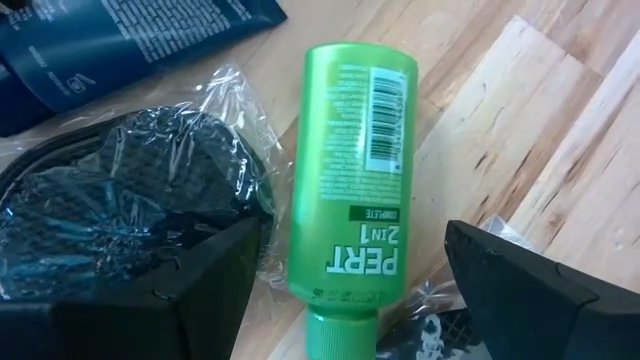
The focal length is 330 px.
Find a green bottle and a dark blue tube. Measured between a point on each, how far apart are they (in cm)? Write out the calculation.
Green bottle: pixel (354, 165), depth ≈ 9.3 cm
Dark blue tube: pixel (83, 46), depth ≈ 9.4 cm
Offset across the image ≈ 8.7 cm
Depth offset = 9.4 − 9.3 = 0.1 cm
Total distance = √(offset across the image² + depth offset²) = √(8.7² + 0.1²) = 8.7 cm
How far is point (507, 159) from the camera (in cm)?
12.2
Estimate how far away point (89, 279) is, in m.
0.099
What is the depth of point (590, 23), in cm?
12.7
